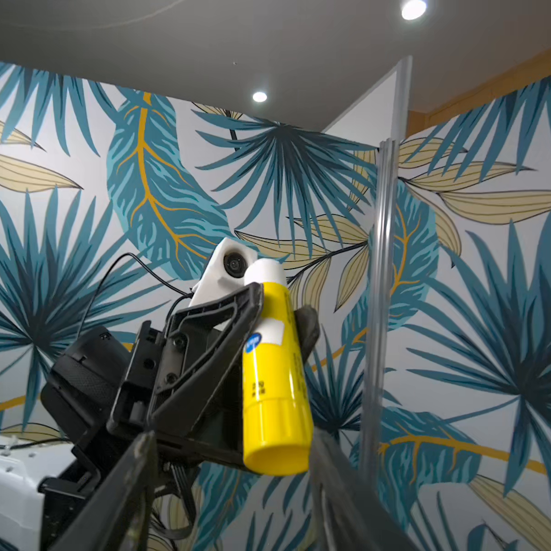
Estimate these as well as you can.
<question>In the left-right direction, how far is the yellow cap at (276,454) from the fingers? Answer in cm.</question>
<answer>1.4 right</answer>
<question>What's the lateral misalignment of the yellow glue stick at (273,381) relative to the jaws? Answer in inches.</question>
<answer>0.6 right</answer>
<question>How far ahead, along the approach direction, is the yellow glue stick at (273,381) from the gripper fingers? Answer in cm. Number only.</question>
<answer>2.1</answer>
